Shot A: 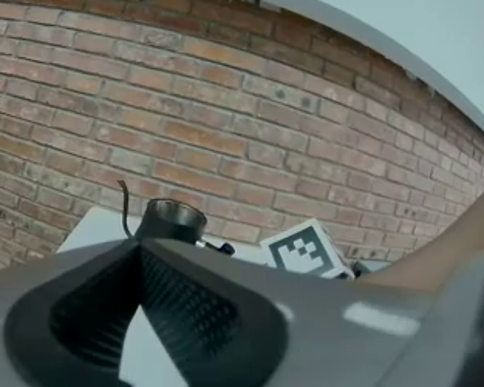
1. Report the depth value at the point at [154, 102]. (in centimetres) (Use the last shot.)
Roughly 53.7 cm.
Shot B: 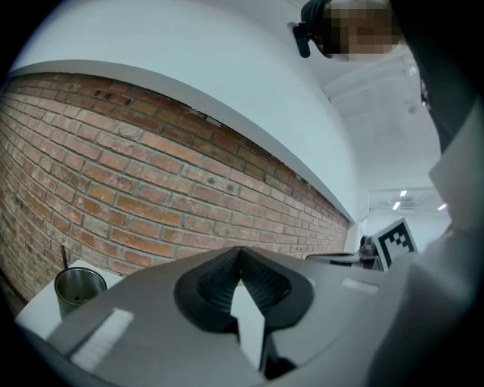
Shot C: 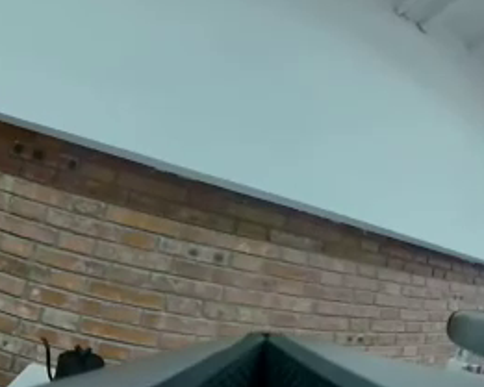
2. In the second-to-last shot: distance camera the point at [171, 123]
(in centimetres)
Roughly 35.2 cm.
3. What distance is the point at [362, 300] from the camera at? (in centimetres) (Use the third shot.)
Maybe 105.7 cm.
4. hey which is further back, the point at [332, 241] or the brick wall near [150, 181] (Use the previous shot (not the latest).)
The farther one is the point at [332, 241].
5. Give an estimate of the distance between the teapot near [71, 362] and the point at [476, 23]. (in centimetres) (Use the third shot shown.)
About 283.5 cm apart.
